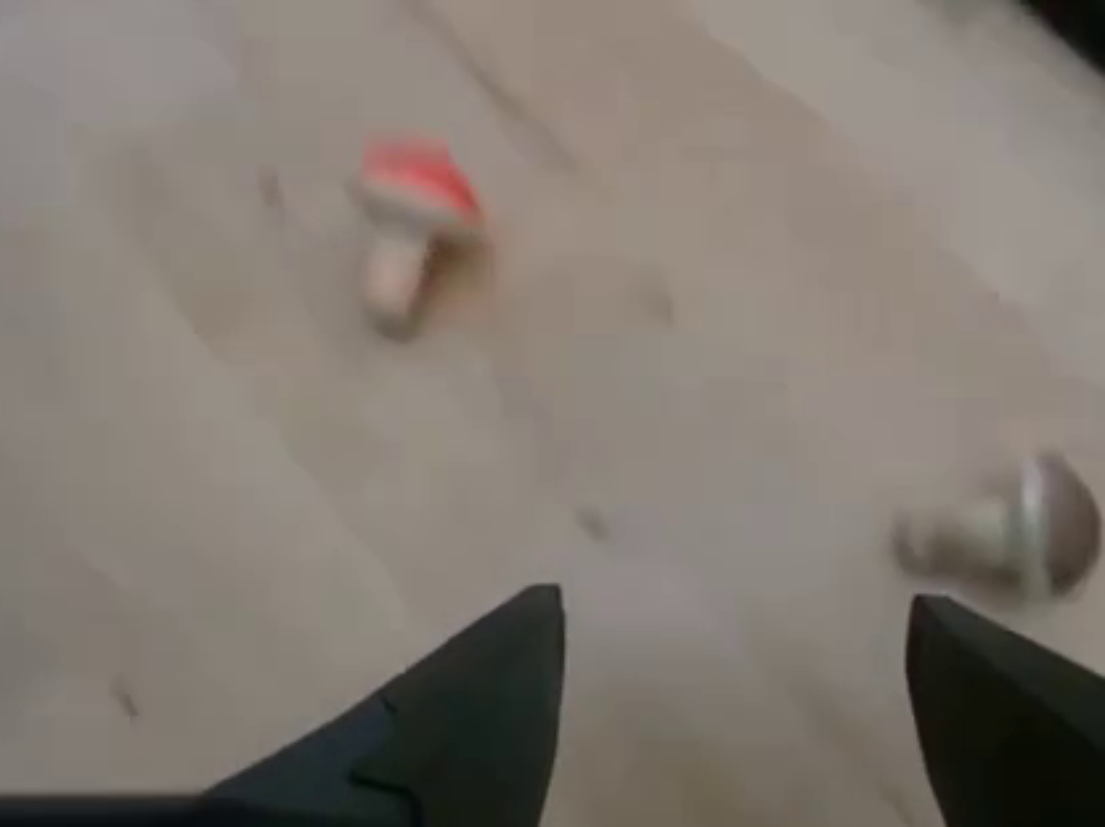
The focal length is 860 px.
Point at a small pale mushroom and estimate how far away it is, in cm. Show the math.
Position in the image: (1016, 539)
Endpoints: (926, 577), (1094, 505)
Size in pixels = √((1094 - 926)² + (577 - 505)²) = 183 px
Physical size ≈ 3.9 cm
Depth = focal length × physical size / size in pixels = 860 × 3.9 / 183 = 18.3 cm
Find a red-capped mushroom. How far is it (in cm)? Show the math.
Position in the image: (414, 189)
Endpoints: (373, 241), (481, 233)
Size in pixels = √((481 - 373)² + (241 - 233)²) = 108 px
Physical size ≈ 2.4 cm
Depth = focal length × physical size / size in pixels = 860 × 2.4 / 108 = 19.1 cm
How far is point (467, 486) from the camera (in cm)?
18.4
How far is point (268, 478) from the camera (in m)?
0.18
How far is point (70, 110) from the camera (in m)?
0.21
